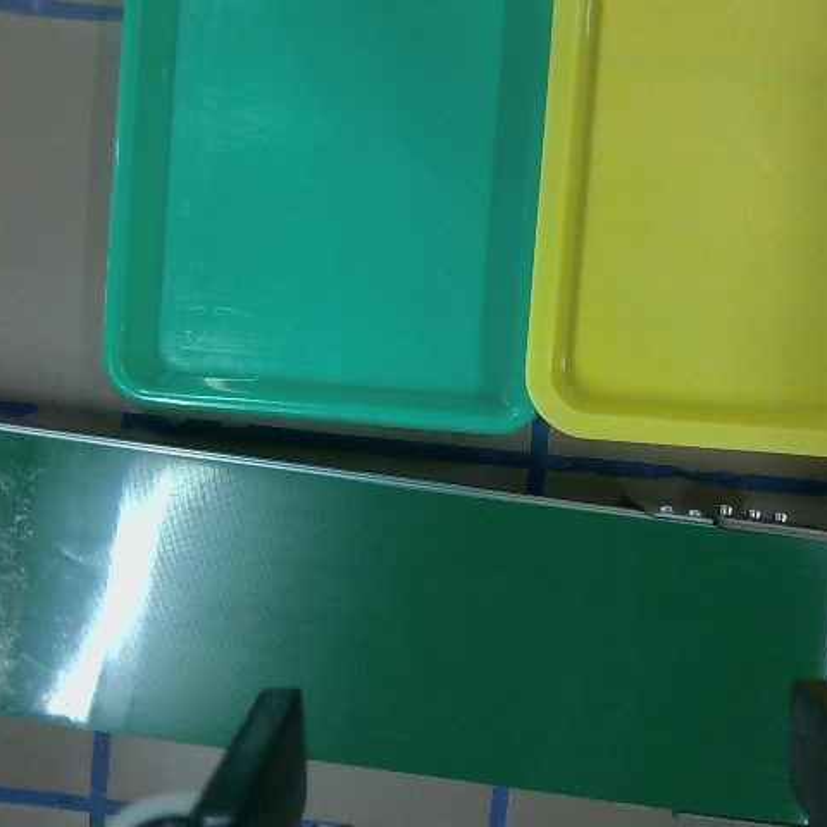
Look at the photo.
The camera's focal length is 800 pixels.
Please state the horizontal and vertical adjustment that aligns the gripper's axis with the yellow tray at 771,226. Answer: Shift 6.2in to the right and 5.5in up.
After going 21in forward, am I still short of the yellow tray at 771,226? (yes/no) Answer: no
